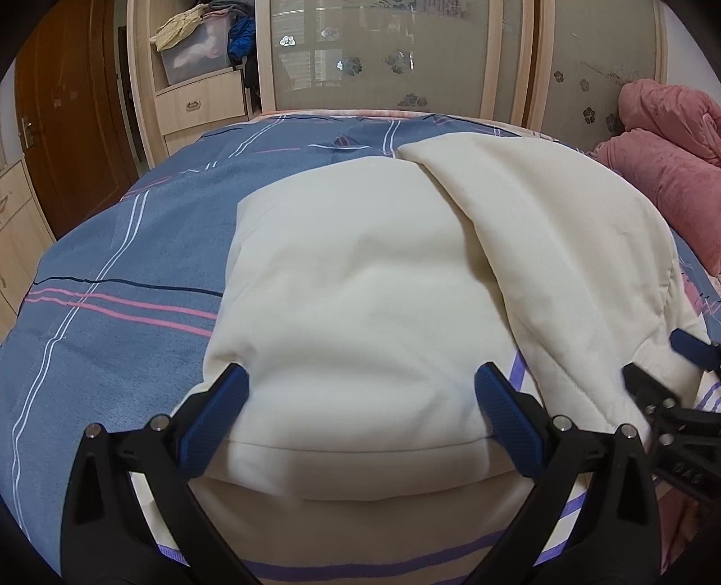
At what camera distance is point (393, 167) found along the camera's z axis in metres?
0.183

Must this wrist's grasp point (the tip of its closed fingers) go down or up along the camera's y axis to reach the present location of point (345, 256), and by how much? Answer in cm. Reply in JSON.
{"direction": "up", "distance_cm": 5.0}

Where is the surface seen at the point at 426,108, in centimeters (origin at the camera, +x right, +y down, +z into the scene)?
(22.6, -61.7, 79.4)

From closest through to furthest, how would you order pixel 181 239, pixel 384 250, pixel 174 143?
1. pixel 384 250
2. pixel 181 239
3. pixel 174 143

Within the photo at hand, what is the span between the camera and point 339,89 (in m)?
0.752

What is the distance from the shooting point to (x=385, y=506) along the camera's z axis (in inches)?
3.81

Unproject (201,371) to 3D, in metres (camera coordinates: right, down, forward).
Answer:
(-0.090, 0.048, 0.134)

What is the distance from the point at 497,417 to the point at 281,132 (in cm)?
59.5

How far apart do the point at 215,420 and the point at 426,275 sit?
0.119 meters

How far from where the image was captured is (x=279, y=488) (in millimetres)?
90

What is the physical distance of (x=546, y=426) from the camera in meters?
0.064

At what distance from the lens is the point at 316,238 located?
0.144 m

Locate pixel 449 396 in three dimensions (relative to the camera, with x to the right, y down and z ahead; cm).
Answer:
(3.7, 4.6, 10.5)

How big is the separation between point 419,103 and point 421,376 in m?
0.962

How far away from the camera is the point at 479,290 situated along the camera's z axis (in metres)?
0.138

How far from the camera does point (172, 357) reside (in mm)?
136

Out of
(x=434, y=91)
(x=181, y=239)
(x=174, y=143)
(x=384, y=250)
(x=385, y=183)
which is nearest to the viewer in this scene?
(x=384, y=250)

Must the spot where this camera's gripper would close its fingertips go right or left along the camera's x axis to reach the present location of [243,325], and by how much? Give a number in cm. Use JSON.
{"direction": "left", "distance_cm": 5.3}

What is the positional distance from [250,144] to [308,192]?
15.77 inches

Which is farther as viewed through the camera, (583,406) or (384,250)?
(384,250)

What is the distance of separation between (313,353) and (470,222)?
115mm

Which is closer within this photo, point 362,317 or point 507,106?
point 362,317

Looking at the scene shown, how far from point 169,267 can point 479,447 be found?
24.8 cm

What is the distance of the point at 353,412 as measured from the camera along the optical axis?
0.100 meters

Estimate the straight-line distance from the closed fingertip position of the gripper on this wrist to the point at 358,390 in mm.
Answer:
26

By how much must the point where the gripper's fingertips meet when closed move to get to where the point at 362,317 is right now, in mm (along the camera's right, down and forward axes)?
(1, -21, -7)

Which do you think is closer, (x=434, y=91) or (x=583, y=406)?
(x=583, y=406)
